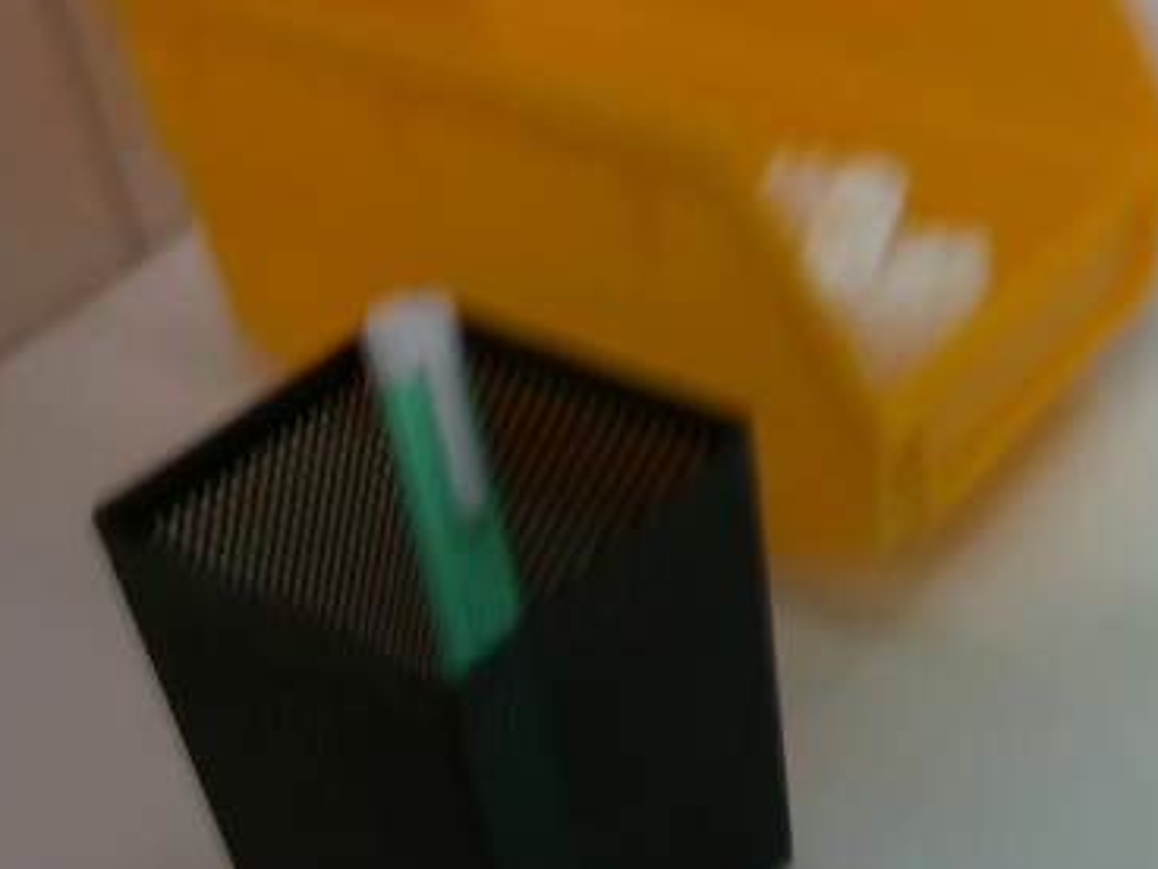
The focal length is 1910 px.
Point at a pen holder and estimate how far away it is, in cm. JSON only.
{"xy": [505, 854], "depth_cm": 28.2}
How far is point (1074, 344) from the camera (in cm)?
43.9
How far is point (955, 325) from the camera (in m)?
0.430
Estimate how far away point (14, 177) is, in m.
0.495
